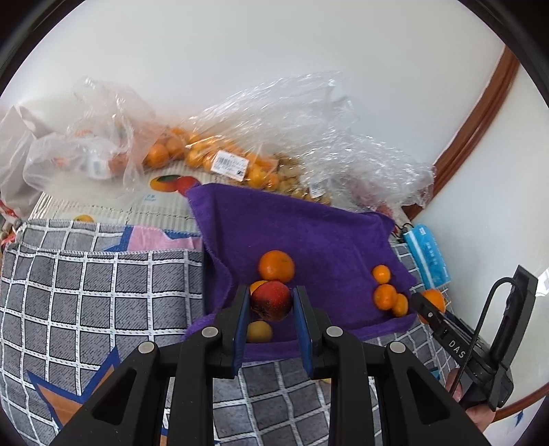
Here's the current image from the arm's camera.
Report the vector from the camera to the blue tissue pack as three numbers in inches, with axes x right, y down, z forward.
[13.9, 0.9, 15.3]
